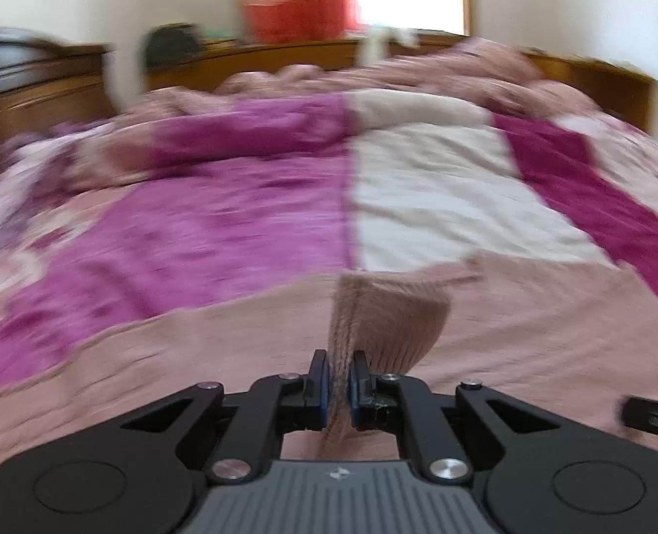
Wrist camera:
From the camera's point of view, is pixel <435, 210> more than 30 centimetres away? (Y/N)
Y.
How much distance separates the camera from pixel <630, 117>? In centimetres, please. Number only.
148.1
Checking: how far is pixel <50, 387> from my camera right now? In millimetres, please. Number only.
212
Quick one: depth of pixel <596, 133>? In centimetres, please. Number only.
59.5
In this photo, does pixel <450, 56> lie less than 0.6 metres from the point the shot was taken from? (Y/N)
N.
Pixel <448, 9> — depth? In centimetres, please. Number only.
214.7
